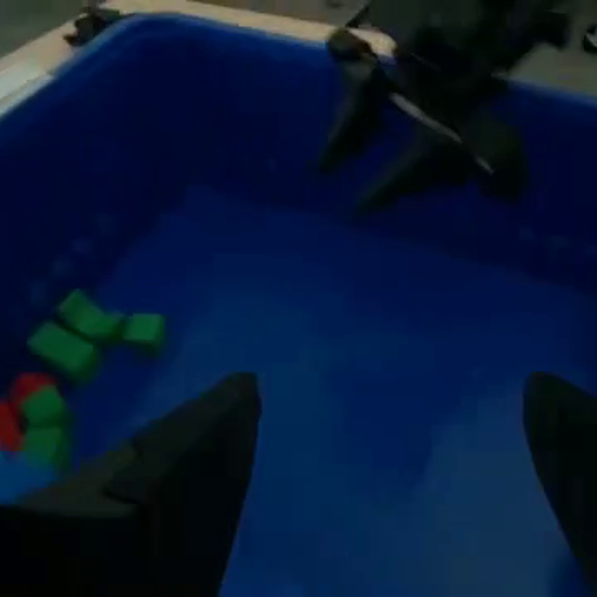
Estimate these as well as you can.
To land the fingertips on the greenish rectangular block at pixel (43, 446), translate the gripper twenty-five centimetres left, nineteen centimetres down and twenty-six centimetres forward.
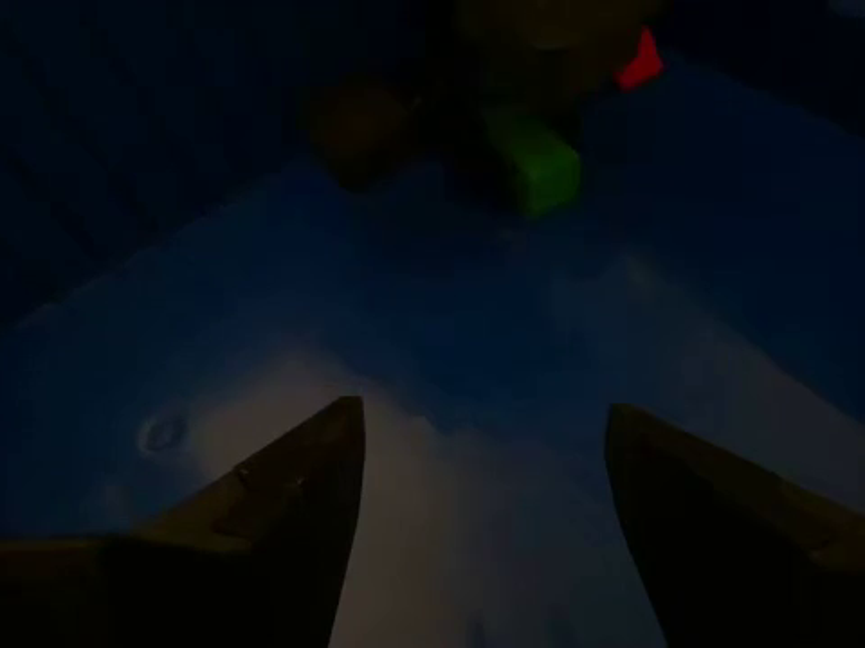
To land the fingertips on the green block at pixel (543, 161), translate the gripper five centimetres right, three centimetres up and twenty-one centimetres forward.
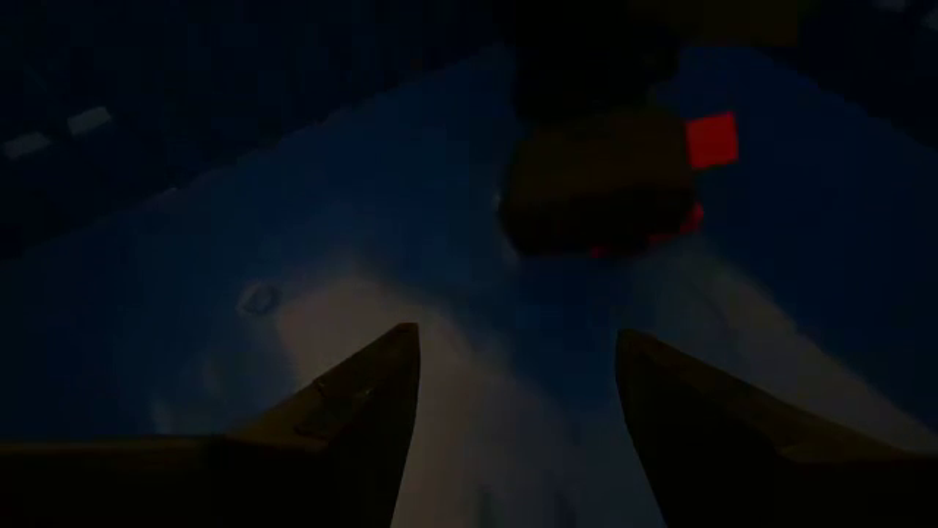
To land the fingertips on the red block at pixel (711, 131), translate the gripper thirteen centimetres right, three centimetres up and twenty centimetres forward.
